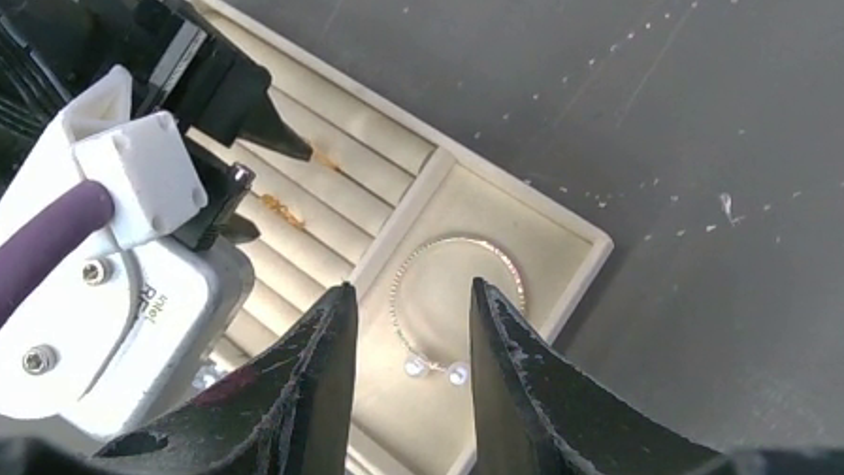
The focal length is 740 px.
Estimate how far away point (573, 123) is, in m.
0.32
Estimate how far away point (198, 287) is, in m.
0.15
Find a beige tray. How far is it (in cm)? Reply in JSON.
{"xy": [390, 187], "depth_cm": 32.3}
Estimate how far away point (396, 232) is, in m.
0.32
